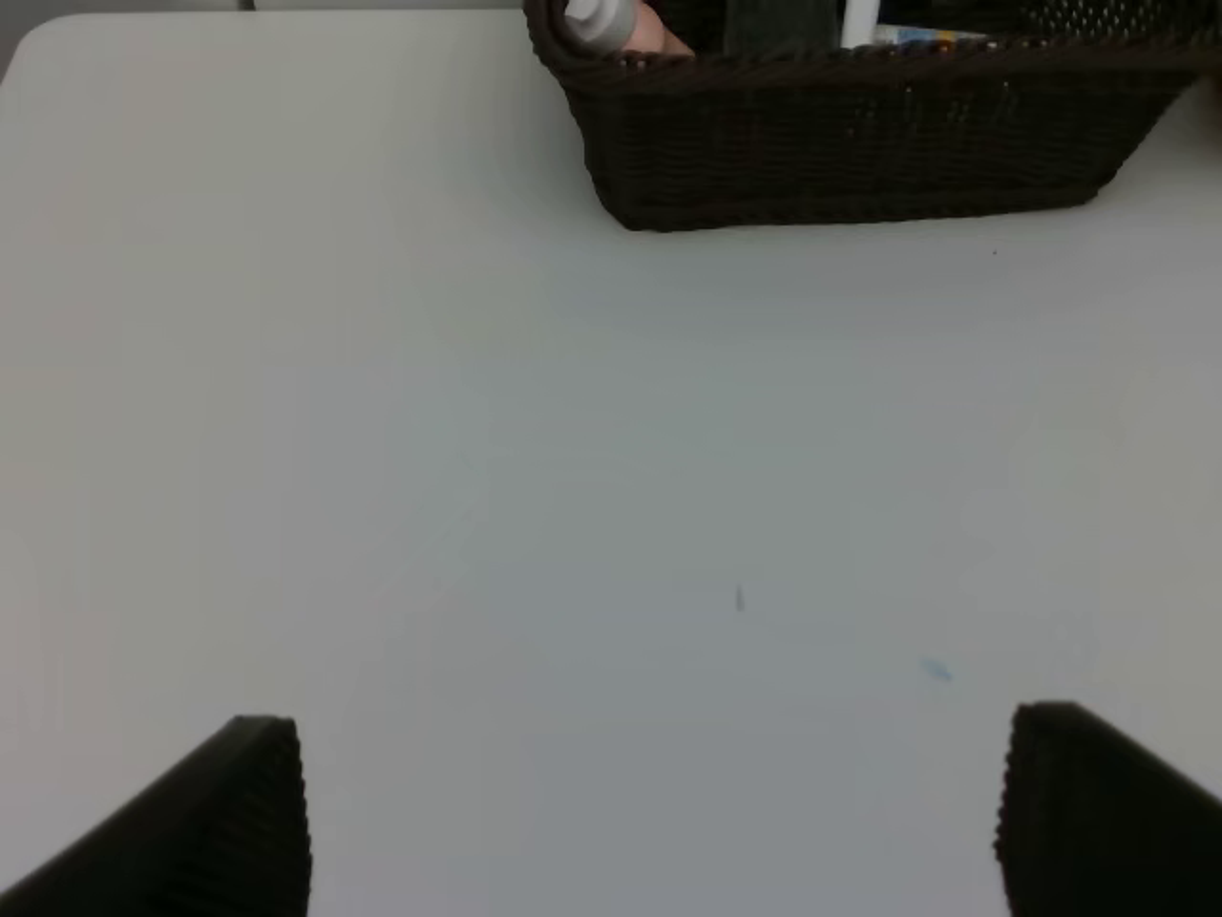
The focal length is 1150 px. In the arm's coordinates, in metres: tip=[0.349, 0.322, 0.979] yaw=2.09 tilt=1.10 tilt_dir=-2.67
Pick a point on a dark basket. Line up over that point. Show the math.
Dark basket: pixel (1024, 119)
Going straight down, the gripper lands: below the picture
Error right in the picture ≈ 0.168 m
Error up in the picture ≈ 0.337 m
Picture right, in the arm's axes = (cos(yaw), sin(yaw)) = (cos(2.09), sin(2.09)) = (-0.496, 0.868)
Picture up, in the arm's axes = (-sin(yaw), cos(yaw)) = (-0.868, -0.496)
Move = error right · picture right + error up · picture up = 0.168 · (-0.496, 0.868) + 0.337 · (-0.868, -0.496) = (-0.376, -0.021) m
New position = tip + move = (0.349, 0.322) + (-0.376, -0.021) = (-0.027, 0.301) m
Length of the move = √((-0.376)² + (-0.021)²) = 0.377 m
Lined up to begin with (within 0.02 m)? 0.377 ≥ 0.02, so no
